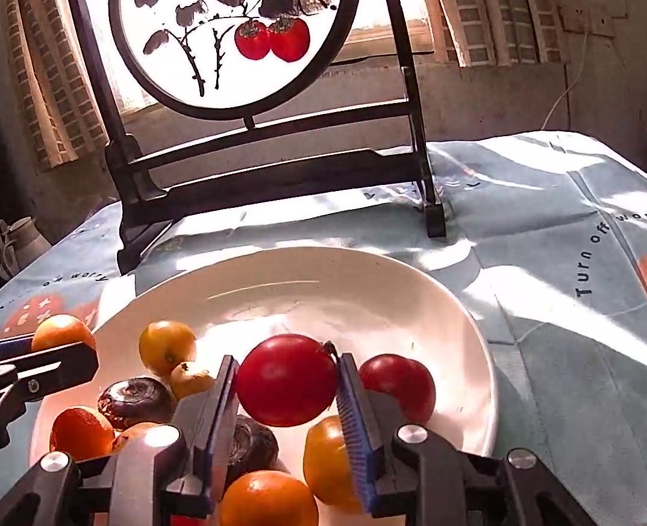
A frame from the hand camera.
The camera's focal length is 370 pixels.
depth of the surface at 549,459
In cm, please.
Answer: About 12.8 cm.
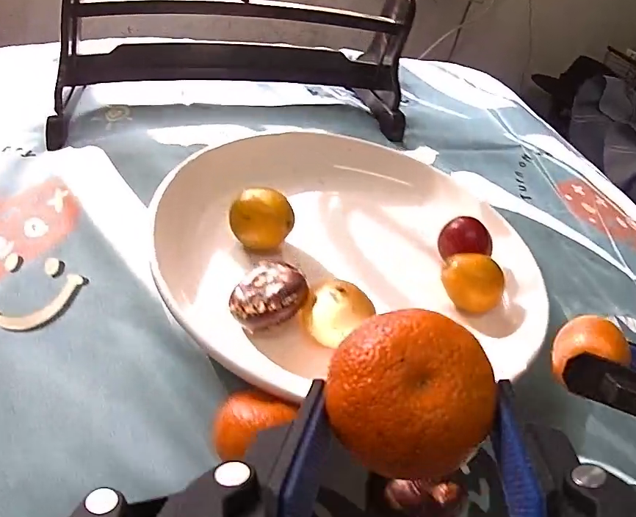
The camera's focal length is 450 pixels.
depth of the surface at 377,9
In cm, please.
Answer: About 102.0 cm.
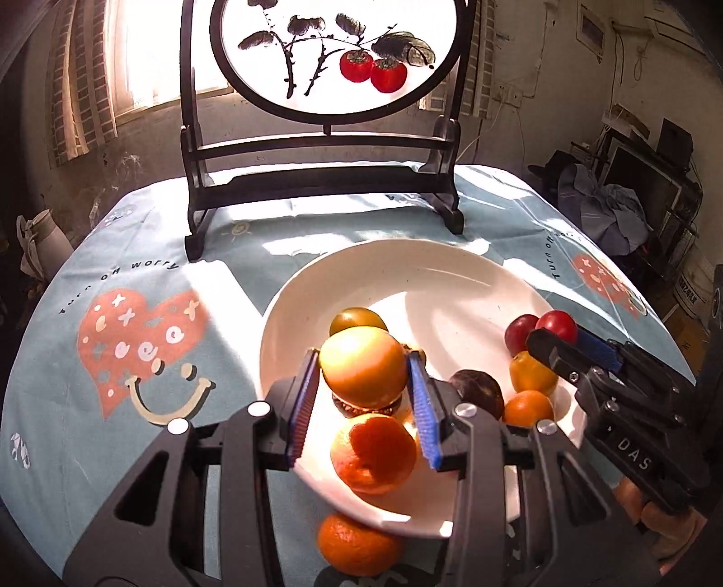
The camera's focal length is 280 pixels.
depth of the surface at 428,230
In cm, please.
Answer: About 36.0 cm.
